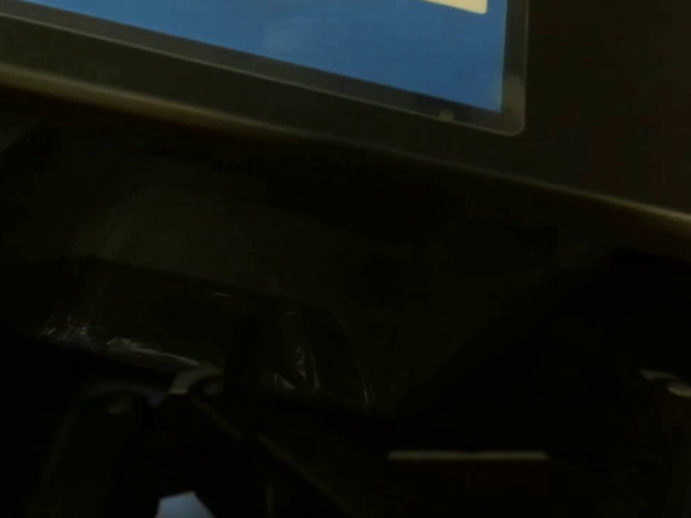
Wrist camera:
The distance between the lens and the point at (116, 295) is 51.2 centimetres.
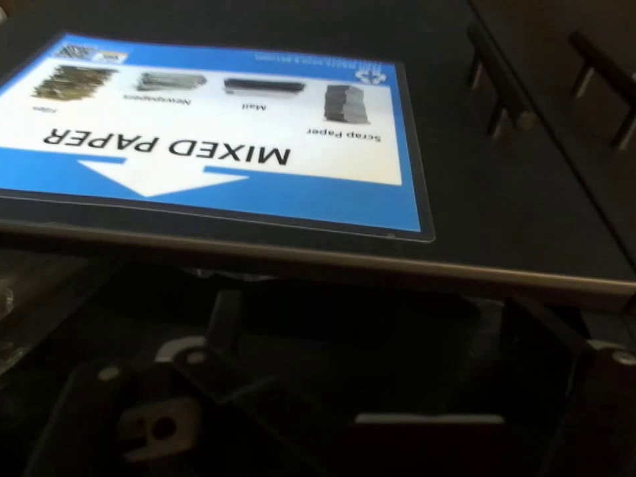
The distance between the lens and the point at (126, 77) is 34.8 centimetres.
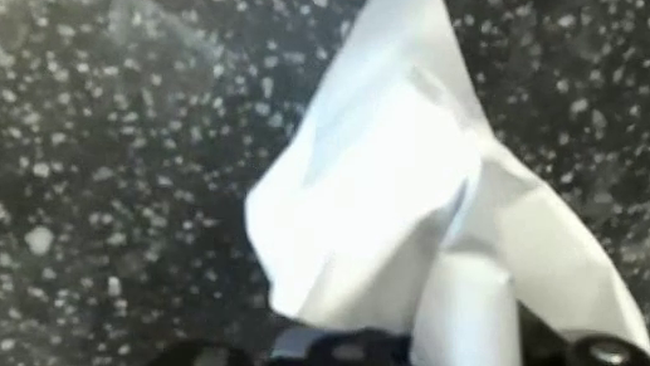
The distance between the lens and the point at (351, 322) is 14.3 centimetres.
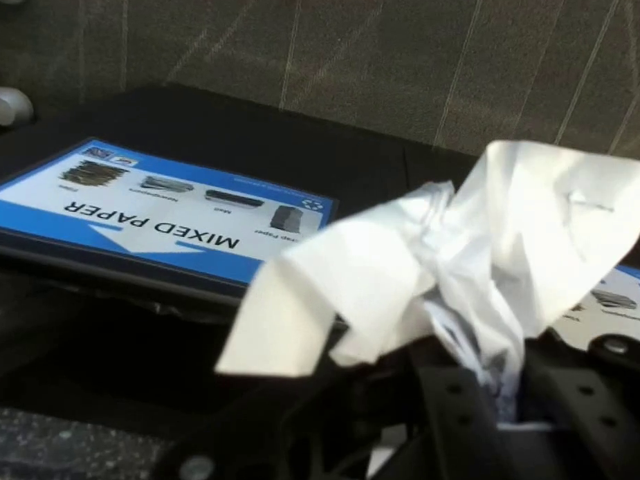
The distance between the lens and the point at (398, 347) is 12.3 centimetres.
